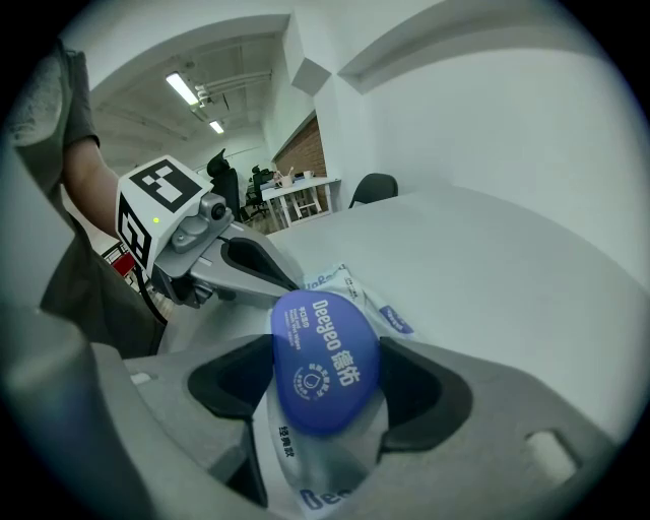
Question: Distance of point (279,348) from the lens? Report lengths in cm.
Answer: About 9.1 cm.

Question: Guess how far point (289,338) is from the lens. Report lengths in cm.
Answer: About 9.5 cm.

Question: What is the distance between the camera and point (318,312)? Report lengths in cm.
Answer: About 10.6 cm.

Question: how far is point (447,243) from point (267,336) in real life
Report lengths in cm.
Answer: About 28.5 cm.

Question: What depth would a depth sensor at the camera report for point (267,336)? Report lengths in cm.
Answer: About 8.8 cm.

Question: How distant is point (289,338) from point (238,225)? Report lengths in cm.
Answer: About 14.5 cm.

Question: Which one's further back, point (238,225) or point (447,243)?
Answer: Point (447,243).

